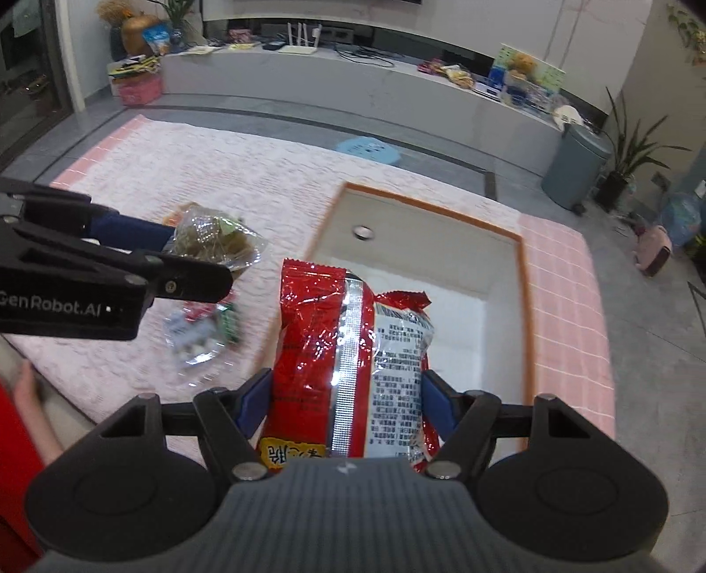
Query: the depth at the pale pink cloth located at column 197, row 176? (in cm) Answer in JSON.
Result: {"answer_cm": 52.4}
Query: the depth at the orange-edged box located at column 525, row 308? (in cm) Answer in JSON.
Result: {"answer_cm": 29.2}
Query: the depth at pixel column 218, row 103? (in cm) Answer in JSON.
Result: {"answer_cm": 165.0}
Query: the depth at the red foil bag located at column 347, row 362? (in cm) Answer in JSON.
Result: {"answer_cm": 13.1}
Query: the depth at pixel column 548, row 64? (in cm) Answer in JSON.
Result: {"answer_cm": 119.1}
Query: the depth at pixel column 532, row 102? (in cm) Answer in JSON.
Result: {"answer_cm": 129.9}
